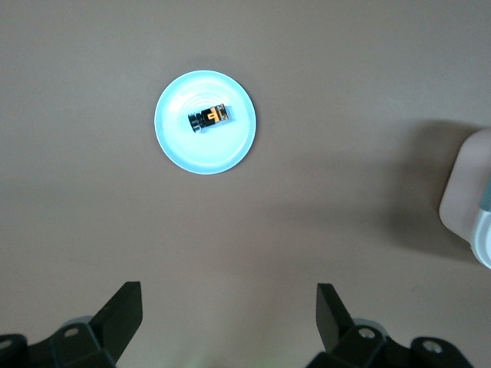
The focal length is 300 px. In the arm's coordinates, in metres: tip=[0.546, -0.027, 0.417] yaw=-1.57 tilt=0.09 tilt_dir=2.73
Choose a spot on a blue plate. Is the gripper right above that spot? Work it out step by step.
Blue plate: at (212, 149)
Going straight down, the gripper lands at: (250, 182)
Error right in the picture ≈ -0.071 m
Error up in the picture ≈ 0.064 m
Picture right, in the arm's axes = (cos(yaw), sin(yaw)) = (cos(-1.57), sin(-1.57)) = (0.001, -1.000)
Picture up, in the arm's axes = (-sin(yaw), cos(yaw)) = (1.000, 0.001)
Move = error right × picture right + error up × picture up = -0.071 × (0.001, -1.000) + 0.064 × (1.000, 0.001) = (0.064, 0.071) m
Target = tip + move = (0.546, -0.027) + (0.064, 0.071) = (0.610, 0.044) m
Length of the move = √(0.064² + 0.071²) = 0.096 m
Lined up (within 0.02 m)? 0.096 ≥ 0.02, so no
